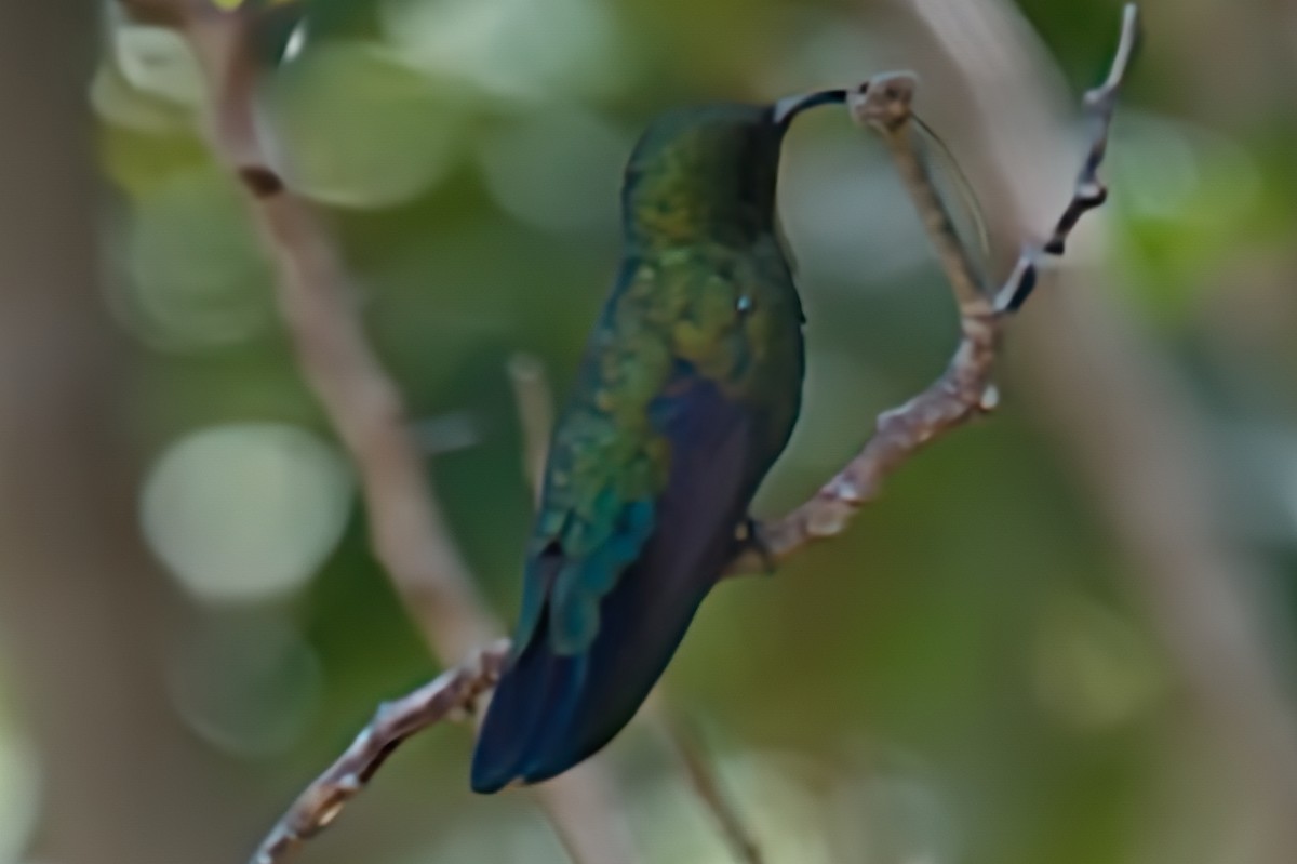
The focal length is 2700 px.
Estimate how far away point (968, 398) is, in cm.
37.8
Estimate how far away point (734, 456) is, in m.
0.367
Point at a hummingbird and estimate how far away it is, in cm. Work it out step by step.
Pixel: (654, 437)
Endpoints: (539, 780), (763, 105)
Size in the image = √((763 − 539)² + (780 − 105)²) = 711 px
Real size ≈ 9.8 cm
Distance = focal length × real size / size in the image = 2700 × 9.8 / 711 = 37.2 cm
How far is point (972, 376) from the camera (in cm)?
37.6
